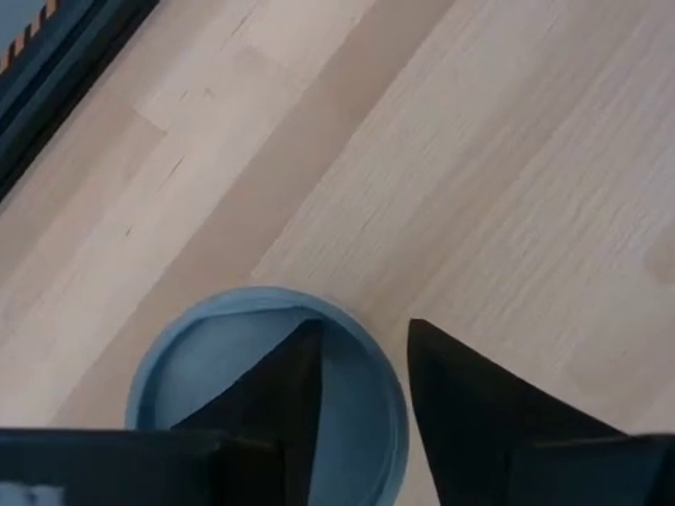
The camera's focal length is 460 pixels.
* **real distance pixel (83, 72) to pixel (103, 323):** 13.7 centimetres
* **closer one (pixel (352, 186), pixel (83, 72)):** Pixel (352, 186)
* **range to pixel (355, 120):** 23.9 centimetres
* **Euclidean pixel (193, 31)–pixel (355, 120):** 10.5 centimetres
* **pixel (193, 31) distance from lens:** 25.0 centimetres
